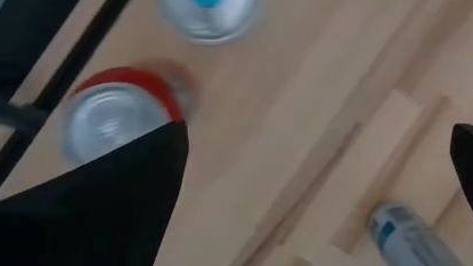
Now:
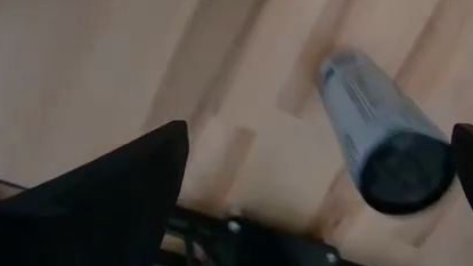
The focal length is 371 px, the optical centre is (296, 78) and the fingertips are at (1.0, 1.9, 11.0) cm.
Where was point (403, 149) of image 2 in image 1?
out of view
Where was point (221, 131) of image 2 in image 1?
[284, 259]
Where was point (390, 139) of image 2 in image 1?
out of view
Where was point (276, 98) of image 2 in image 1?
[331, 237]
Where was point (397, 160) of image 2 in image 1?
out of view
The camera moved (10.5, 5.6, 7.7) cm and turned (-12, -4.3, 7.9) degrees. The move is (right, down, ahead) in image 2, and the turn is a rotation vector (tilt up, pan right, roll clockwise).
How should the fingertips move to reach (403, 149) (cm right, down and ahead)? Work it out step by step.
Match in image 1: out of view, so can't triangulate
Depth by eye ≈ 19.2 cm
Right of the camera = (x − centre x) × depth / focal length = (403 − 296) × 19.2 / 371 = 5.5 cm
Down from the camera = (y − centre y) × depth / focal length = (149 − 78) × 19.2 / 371 = 3.7 cm
Offset = (right, down, depth) − fingertips = (5.5, 3.7, 19.2) − (1.0, 1.9, 11.0) = (4.5, 1.8, 8.2) cm
Between the fingers? no
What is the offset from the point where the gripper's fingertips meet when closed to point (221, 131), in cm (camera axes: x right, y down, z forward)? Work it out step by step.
Match in image 1: (284, 259)
Lens distortion: small
Corrected for the turn = (284, 259) rotated by (12, 4.3, -7.9) degrees = (330, 169)
Shift in x = 330 − 221 = 109 px
Pixels from centre = 330 − 296 = 34 px
Depth = (focal length × move right − pixels from centre × move ahead) / shift = (371 × 10.5 − 34 × 7.7) / 109 = (3895.5 − 261.8) / 109 = 3633.7 / 109 = 33.3 cm
Right of the camera = (x − centre x) × depth / focal length = (221 − 296) × 33.3 / 371 = -6.7 cm
Down from the camera = (y − centre y) × depth / focal length = (131 − 78) × 33.3 / 371 = 4.8 cm
Offset = (right, down, depth) − fingertips = (-6.7, 4.8, 33.3) − (1.0, 1.9, 11.0) = (-7.7, 2.9, 22.3) cm
Between the fingers? no
